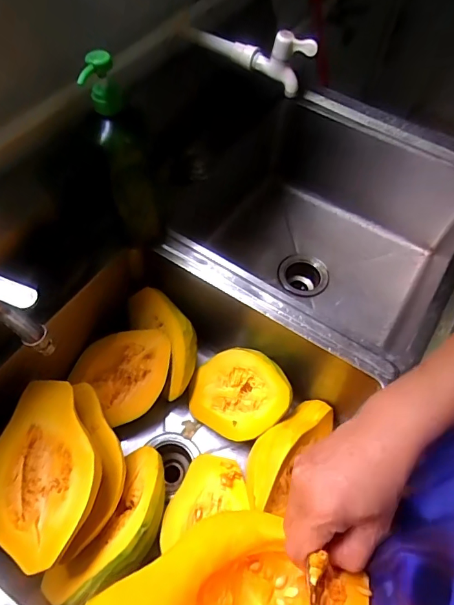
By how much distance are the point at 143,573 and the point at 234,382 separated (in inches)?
18.94

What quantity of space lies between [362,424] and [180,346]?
464mm

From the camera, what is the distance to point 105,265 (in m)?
0.729

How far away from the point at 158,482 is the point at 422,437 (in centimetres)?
43.1

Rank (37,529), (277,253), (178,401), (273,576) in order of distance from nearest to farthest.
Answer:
(273,576) < (37,529) < (178,401) < (277,253)

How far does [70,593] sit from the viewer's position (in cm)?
57.1

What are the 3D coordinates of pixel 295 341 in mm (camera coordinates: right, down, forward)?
(107, 61, 685)

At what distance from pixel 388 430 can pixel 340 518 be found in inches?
3.01

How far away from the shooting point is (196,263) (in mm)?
723

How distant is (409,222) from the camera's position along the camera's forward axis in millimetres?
1227

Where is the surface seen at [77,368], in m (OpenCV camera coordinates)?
(-0.269, 0.120, 0.792)

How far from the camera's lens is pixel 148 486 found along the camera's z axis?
64.2 cm

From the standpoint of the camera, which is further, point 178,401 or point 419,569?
point 178,401

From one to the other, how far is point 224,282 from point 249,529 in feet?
1.323

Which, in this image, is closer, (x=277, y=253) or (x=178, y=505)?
(x=178, y=505)

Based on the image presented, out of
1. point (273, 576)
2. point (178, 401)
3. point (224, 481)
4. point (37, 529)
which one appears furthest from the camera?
point (178, 401)

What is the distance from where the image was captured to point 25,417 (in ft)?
2.036

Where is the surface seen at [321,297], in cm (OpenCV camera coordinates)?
(22.2, -1.3, 103.3)

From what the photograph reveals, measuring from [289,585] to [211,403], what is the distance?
0.450m

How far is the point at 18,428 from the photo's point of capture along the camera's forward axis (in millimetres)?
613

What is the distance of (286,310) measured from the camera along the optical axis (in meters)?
0.678

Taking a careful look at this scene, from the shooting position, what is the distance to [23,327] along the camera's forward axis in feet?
1.262

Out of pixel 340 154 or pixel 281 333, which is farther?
pixel 340 154
